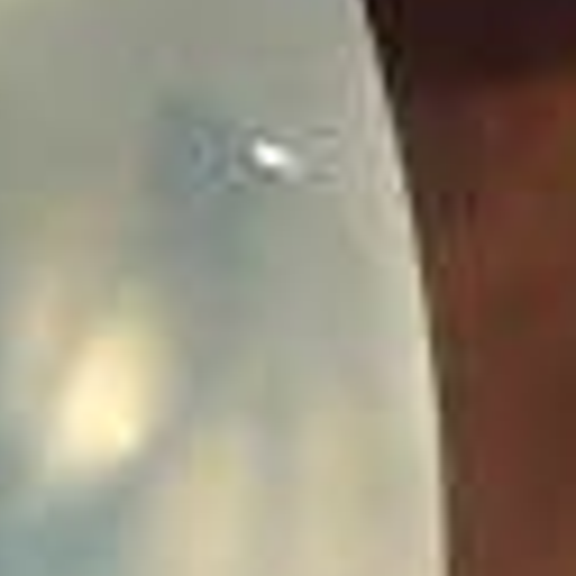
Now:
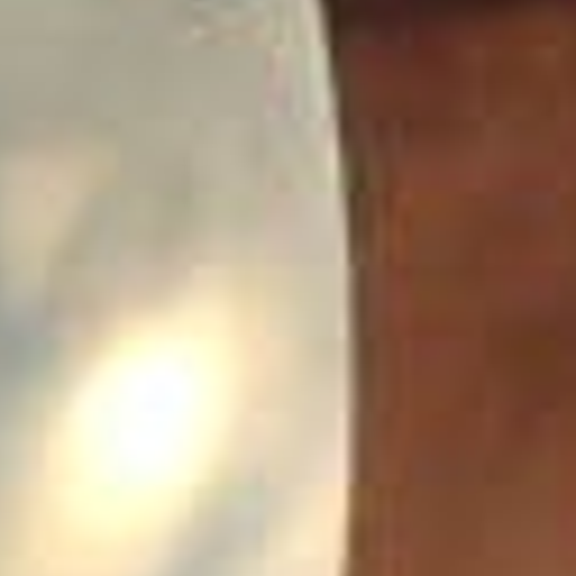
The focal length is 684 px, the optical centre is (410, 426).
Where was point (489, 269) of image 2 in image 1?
[517, 340]
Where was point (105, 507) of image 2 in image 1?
out of view
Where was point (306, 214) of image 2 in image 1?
[375, 401]
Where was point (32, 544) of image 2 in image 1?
out of view
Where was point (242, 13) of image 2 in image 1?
[301, 184]
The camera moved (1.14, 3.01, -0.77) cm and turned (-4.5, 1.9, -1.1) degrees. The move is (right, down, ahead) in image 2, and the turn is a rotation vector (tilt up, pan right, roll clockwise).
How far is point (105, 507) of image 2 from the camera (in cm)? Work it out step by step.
In image 1: out of view, so can't triangulate
Estimated depth ~ 14.5 cm
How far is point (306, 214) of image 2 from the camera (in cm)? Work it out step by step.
In image 1: (375, 401)
Lens distortion: too large to triangulate
Estimated depth ~ 14.5 cm
